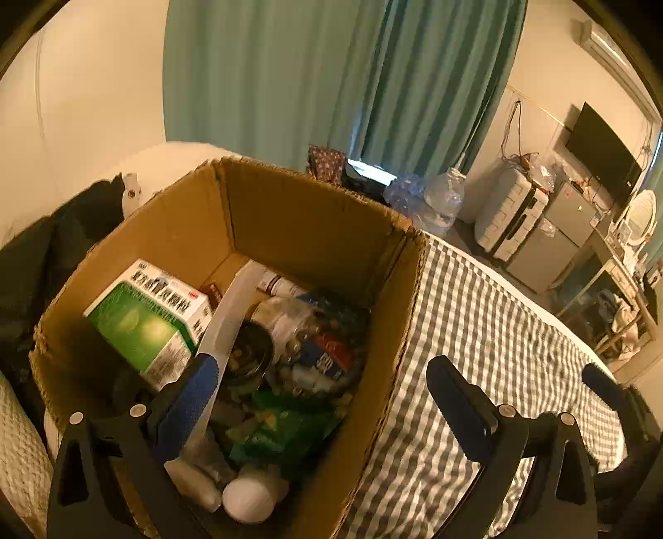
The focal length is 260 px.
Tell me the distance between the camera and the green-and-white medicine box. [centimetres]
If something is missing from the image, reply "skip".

13.4 centimetres.

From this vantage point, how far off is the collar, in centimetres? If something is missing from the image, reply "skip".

skip

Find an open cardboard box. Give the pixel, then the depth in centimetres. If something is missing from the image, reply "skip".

(315, 195), 20.3 centimetres

